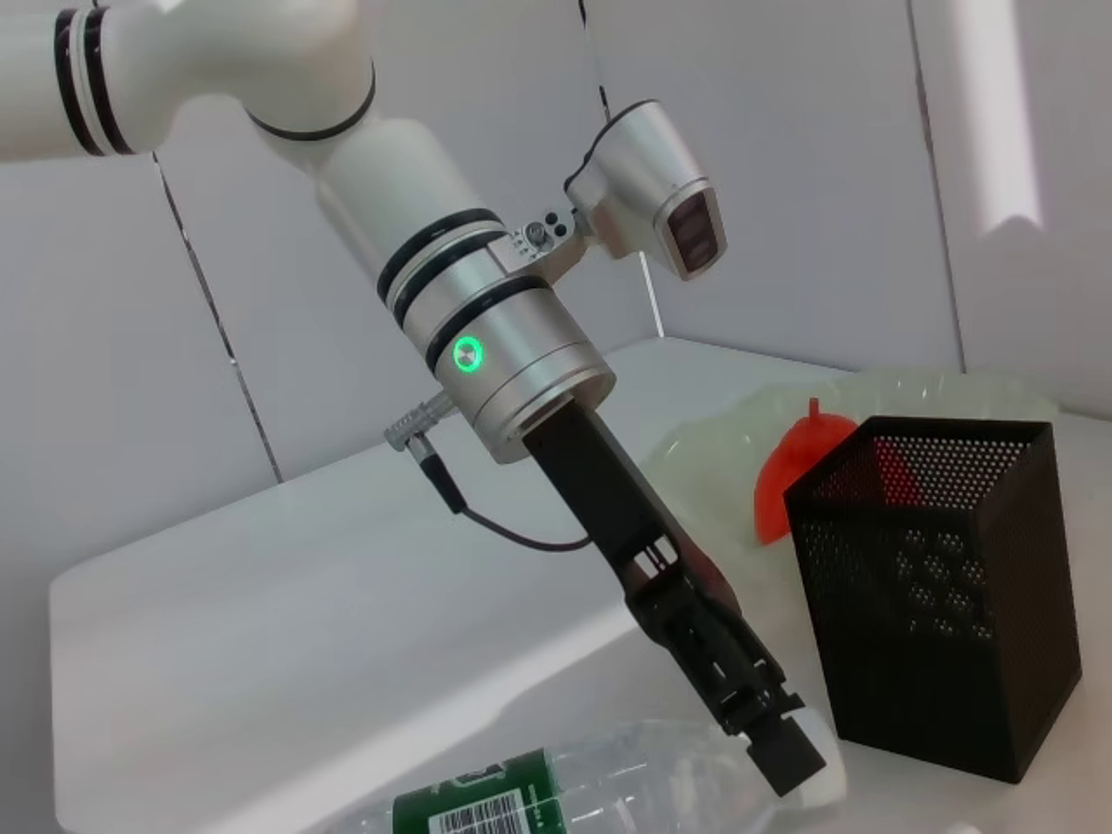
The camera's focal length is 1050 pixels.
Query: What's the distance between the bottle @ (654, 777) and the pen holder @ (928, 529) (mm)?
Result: About 124mm, straight-line.
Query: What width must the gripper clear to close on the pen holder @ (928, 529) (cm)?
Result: 9.6cm
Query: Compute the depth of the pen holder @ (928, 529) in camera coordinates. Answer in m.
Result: Estimated at 0.352m.
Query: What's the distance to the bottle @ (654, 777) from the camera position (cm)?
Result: The bottle @ (654, 777) sits about 35.6cm away.
